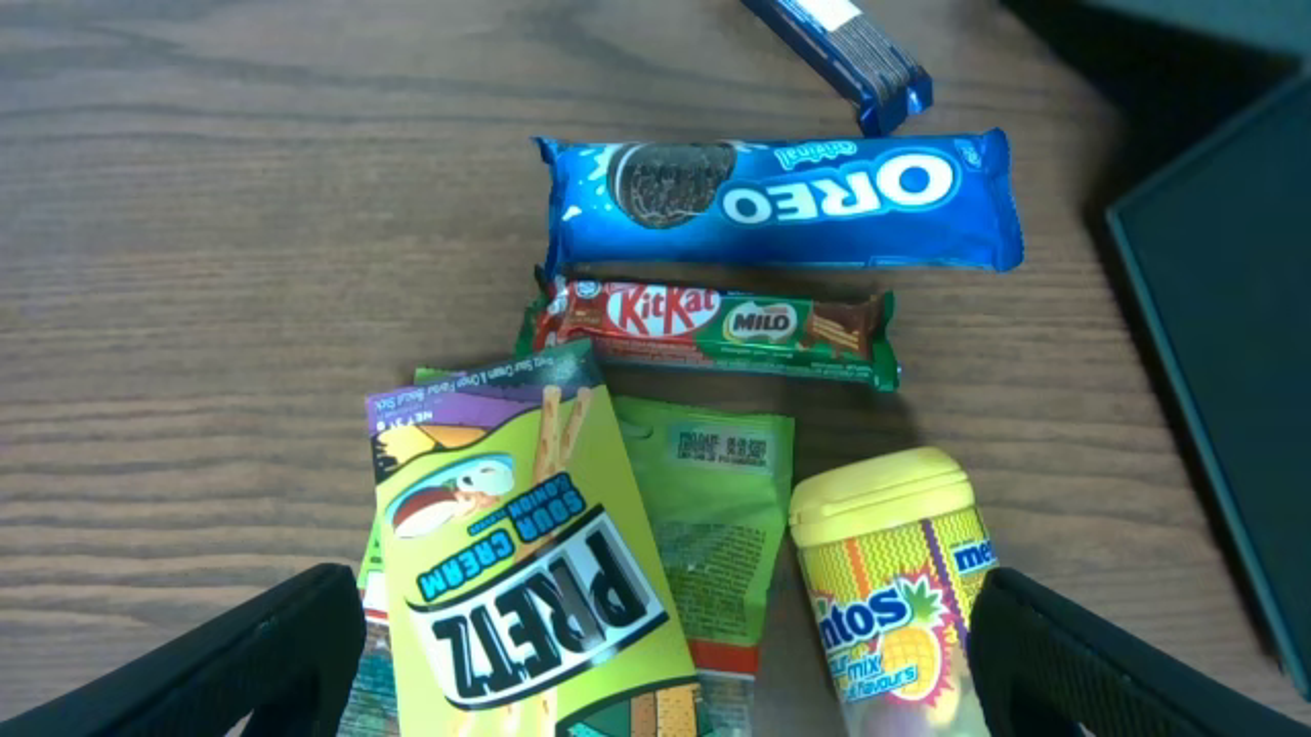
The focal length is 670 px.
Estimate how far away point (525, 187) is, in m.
0.28
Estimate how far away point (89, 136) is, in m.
0.28
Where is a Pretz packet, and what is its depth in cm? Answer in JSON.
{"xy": [521, 553], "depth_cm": 19.7}
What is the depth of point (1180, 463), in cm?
25.0
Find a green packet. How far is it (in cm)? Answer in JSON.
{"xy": [705, 510], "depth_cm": 23.2}
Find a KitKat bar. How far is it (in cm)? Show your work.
Pixel: (715, 326)
Edges: (522, 325), (890, 341)
Apparent size = sqrt((890 - 522)^2 + (341 - 325)^2) = 368 px
True size: about 13.7 cm
Depth = focal length * true size / apparent size = 670 * 13.7 / 368 = 24.9 cm
